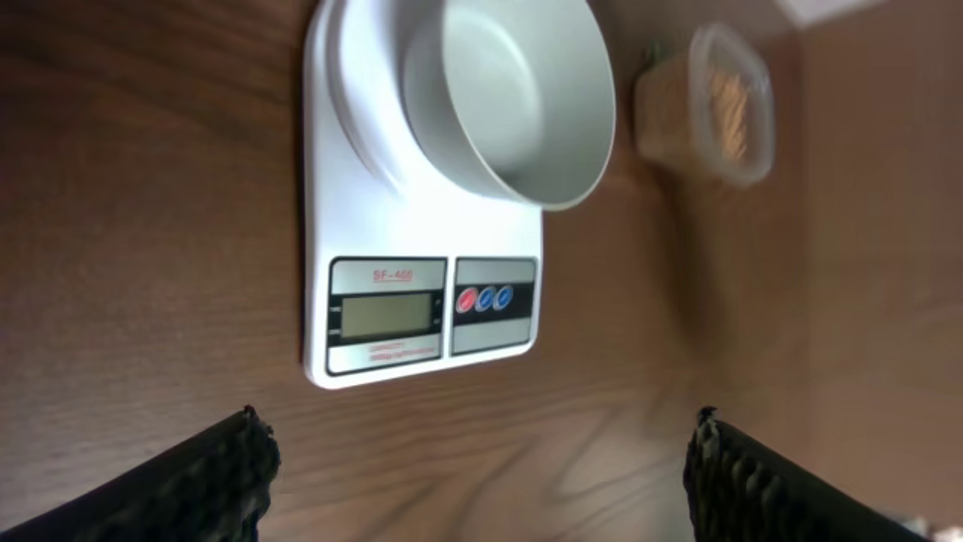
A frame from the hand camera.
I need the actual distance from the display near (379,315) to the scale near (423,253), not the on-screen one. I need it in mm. Around 39 mm.
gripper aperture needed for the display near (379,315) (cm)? About 1.9 cm.
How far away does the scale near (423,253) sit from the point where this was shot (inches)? Estimated at 10.0 in.
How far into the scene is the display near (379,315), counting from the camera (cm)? Approximately 24.0 cm.
